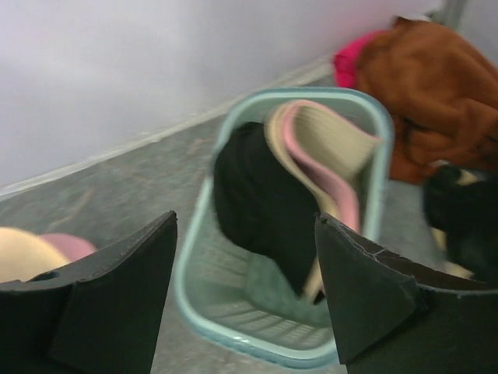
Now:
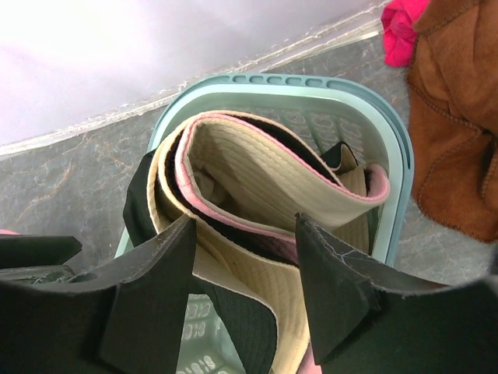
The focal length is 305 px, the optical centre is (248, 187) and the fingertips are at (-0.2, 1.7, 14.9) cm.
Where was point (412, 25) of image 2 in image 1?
[352, 64]
